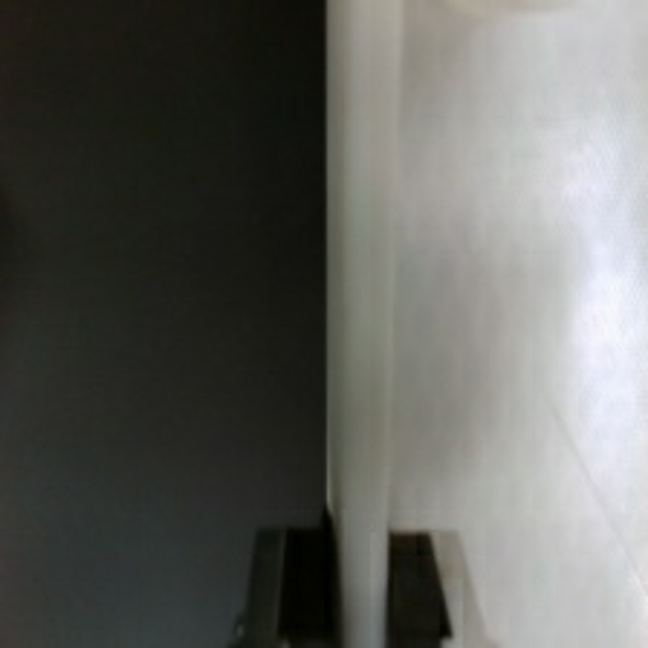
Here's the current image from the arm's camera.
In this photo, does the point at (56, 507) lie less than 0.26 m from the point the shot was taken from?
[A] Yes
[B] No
[A]
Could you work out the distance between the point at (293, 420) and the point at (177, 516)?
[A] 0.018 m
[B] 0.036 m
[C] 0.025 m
[B]
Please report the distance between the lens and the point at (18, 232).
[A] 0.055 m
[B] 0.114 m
[B]
